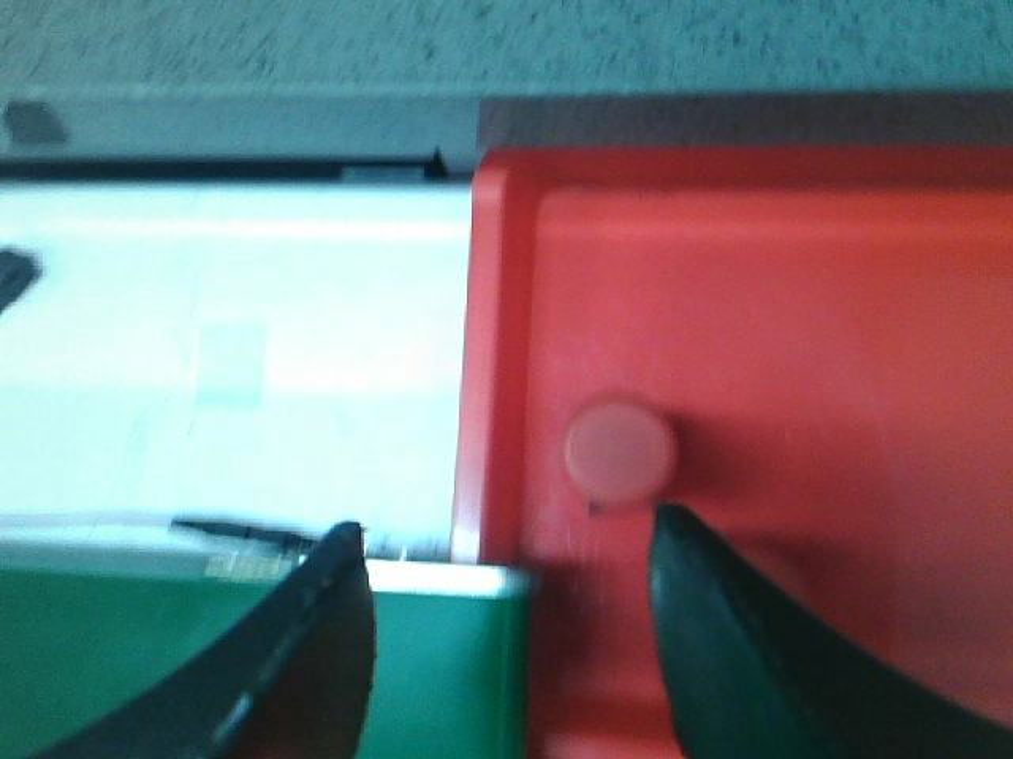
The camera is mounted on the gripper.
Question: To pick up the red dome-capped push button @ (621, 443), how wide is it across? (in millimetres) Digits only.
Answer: 34

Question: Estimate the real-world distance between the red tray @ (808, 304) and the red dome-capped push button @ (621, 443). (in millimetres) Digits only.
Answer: 126

